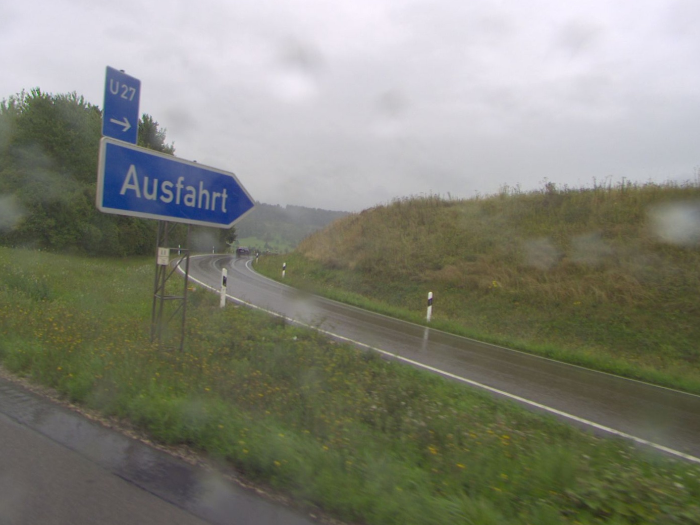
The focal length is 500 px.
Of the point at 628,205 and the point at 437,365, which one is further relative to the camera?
the point at 628,205

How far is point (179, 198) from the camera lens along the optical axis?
7.45 metres

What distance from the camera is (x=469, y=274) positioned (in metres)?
22.9

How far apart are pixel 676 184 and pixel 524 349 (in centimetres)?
1411

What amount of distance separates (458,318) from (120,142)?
13010mm

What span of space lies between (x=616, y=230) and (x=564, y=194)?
6876 mm

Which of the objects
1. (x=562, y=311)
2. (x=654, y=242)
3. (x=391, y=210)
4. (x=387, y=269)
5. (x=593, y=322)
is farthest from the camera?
(x=391, y=210)

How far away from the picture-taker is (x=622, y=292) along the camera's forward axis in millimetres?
17540

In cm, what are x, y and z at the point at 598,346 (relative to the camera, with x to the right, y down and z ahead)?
(737, 240, 1554)

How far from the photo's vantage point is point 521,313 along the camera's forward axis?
734 inches

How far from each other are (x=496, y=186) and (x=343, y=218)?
71.8 ft

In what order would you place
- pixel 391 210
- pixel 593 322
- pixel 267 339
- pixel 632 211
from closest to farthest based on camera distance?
pixel 267 339
pixel 593 322
pixel 632 211
pixel 391 210

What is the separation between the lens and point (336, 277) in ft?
103

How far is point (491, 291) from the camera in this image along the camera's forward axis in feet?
68.8

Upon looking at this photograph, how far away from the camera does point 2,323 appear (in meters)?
6.09

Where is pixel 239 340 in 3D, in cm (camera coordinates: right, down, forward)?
(-181, 124, 807)

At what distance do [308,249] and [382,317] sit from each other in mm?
28251

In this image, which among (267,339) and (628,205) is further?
(628,205)

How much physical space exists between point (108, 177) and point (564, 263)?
18.0m

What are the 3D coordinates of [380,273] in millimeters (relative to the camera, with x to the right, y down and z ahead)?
(1681, 602, 28216)

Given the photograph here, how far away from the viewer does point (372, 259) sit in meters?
30.1

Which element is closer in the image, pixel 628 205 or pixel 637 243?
pixel 637 243

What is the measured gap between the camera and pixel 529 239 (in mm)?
23720
